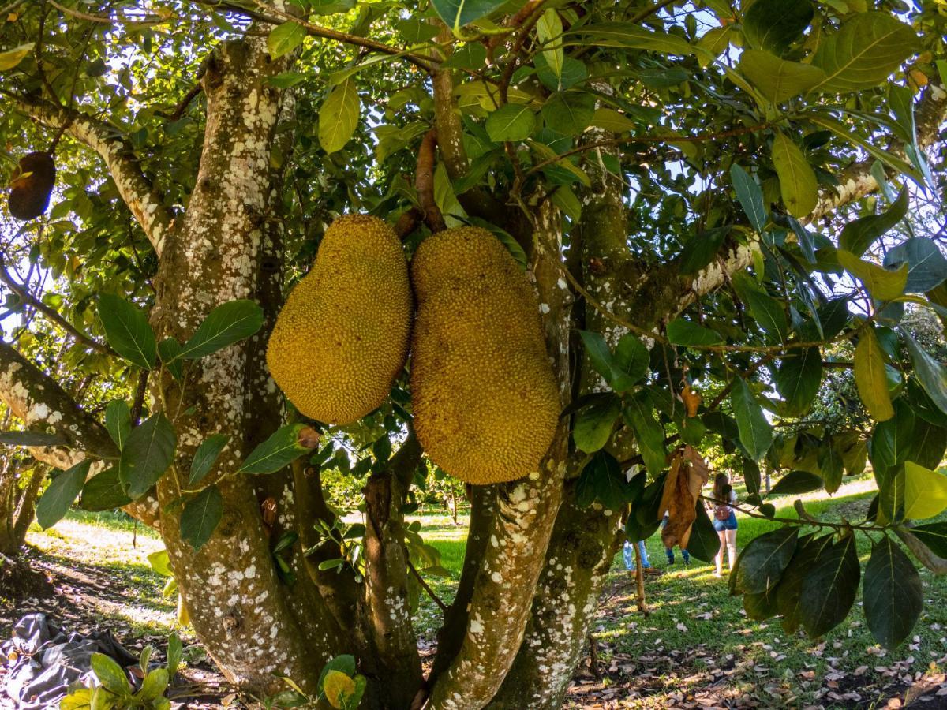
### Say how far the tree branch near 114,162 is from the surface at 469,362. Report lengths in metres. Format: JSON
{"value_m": 1.20}

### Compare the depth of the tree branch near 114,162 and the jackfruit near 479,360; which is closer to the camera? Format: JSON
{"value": "jackfruit"}

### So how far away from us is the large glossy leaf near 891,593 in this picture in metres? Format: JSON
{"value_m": 1.17}

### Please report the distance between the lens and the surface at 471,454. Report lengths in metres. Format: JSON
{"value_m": 1.38}

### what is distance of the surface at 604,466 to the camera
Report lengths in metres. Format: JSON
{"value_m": 1.56}

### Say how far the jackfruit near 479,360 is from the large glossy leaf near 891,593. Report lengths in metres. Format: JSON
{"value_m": 0.64}

